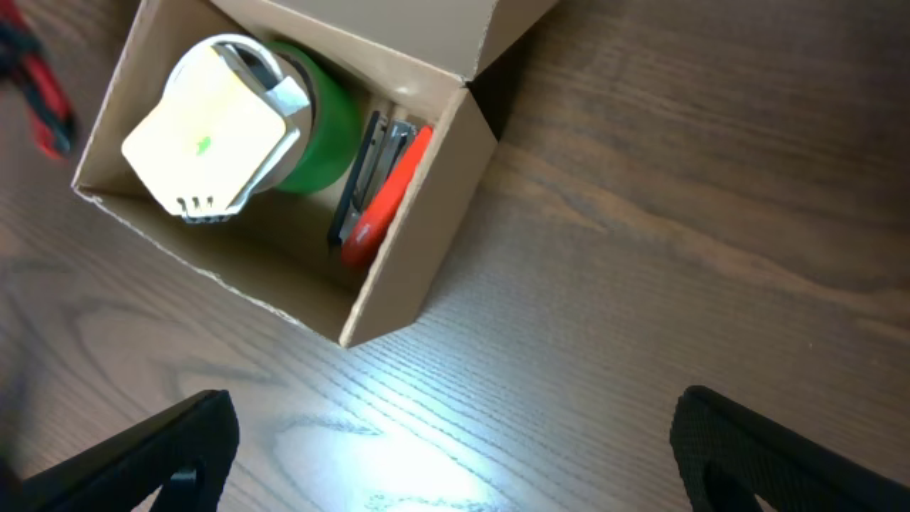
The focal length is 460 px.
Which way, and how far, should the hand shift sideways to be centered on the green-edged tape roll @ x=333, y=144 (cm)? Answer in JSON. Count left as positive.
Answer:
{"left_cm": 7.5}
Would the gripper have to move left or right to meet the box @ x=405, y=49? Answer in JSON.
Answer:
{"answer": "left"}
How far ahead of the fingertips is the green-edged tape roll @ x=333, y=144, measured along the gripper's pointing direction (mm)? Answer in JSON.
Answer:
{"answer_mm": 217}
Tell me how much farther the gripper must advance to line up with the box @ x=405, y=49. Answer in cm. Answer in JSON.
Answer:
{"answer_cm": 15.6}
